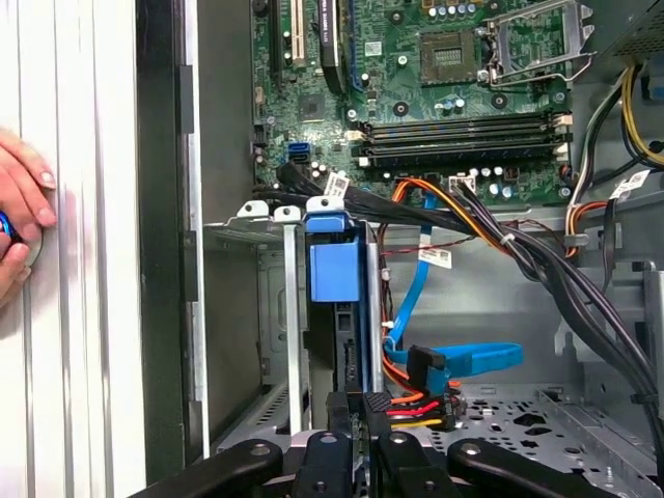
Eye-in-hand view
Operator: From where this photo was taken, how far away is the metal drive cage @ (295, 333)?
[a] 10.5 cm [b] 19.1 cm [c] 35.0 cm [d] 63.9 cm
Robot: b
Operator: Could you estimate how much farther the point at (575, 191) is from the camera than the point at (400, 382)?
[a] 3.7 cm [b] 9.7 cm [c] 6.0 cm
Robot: c
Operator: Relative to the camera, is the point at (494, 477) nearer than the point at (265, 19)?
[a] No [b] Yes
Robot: b
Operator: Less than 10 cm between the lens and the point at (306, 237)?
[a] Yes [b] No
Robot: b
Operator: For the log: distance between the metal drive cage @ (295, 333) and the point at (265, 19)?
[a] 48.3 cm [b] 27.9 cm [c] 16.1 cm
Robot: b
